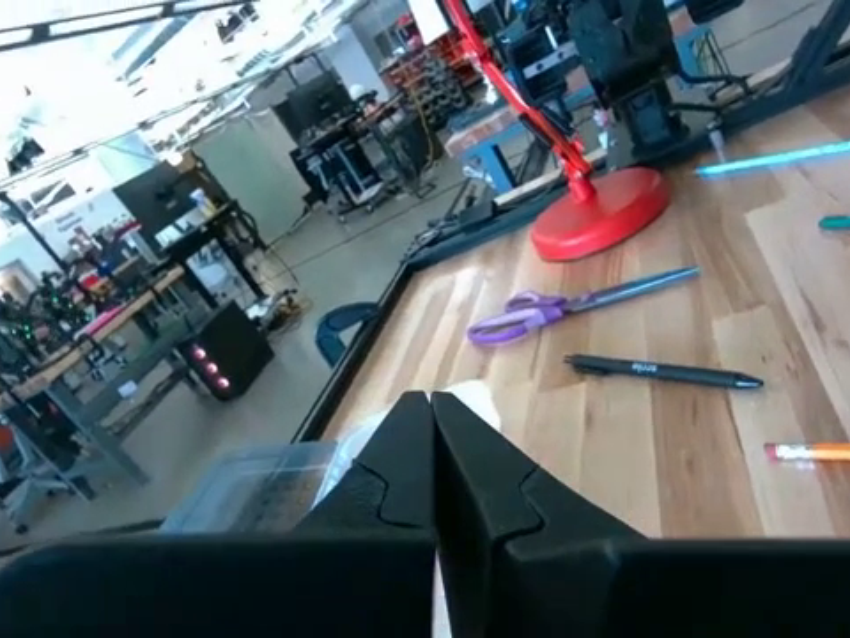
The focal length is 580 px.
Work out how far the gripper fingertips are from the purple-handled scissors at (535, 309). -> roughly 43.8 centimeters
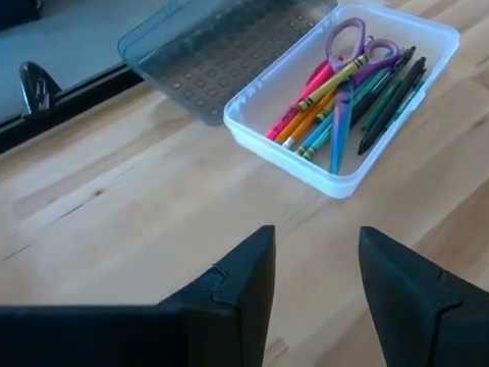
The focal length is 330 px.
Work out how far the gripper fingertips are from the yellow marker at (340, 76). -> roughly 24.6 centimeters
